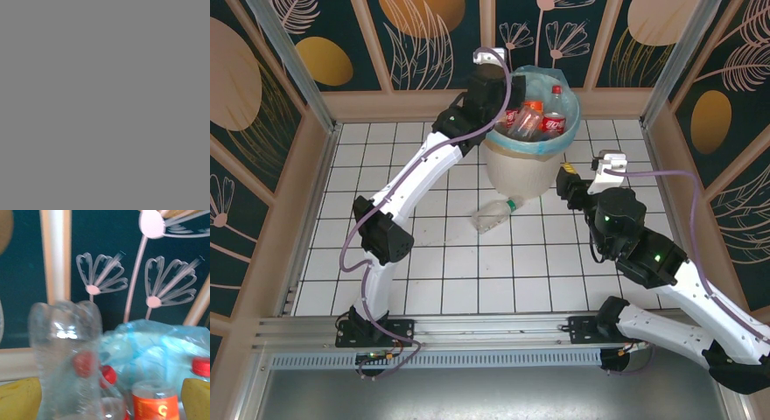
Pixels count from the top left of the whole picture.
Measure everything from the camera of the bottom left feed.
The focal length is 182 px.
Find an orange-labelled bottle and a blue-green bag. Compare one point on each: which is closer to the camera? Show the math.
Orange-labelled bottle: pixel (155, 404), depth ≈ 21.1 cm
Blue-green bag: pixel (169, 342), depth ≈ 25.9 cm
Comparison: 21.1 < 25.9
Closer to the camera: orange-labelled bottle
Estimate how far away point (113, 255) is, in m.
0.332
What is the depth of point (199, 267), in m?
0.386
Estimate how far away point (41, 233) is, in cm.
28.4
